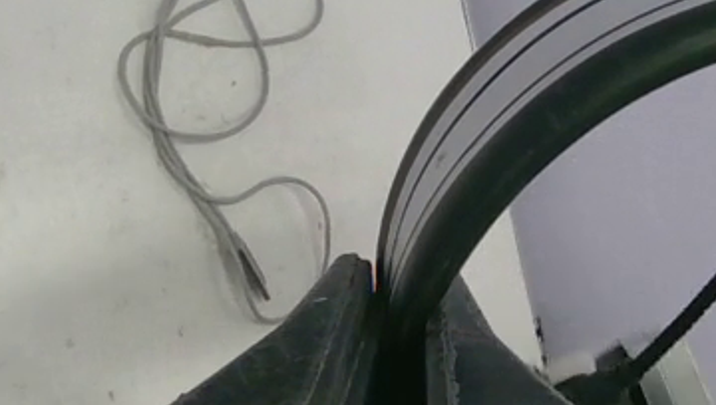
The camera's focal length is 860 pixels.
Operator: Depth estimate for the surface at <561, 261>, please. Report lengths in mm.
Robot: about 904 mm
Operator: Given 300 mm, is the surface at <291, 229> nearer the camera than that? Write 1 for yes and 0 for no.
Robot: 0
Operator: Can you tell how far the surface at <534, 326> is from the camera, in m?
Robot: about 0.916 m
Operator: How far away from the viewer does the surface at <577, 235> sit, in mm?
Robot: about 888 mm
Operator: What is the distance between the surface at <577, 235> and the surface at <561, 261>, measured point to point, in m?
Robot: about 0.035 m
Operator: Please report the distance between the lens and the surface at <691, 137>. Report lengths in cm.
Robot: about 79.2 cm
